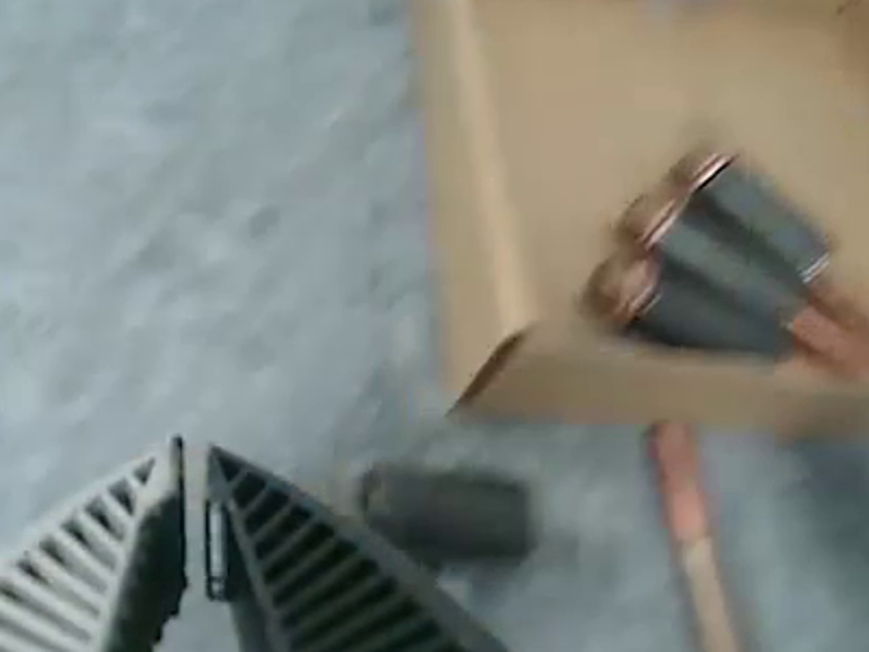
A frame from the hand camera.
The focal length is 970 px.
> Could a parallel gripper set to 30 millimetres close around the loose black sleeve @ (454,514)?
yes
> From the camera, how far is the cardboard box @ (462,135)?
~199 millimetres
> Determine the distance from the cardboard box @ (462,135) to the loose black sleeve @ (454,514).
~77 millimetres
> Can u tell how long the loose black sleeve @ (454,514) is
~30 millimetres
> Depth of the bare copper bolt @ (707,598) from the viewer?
~187 millimetres
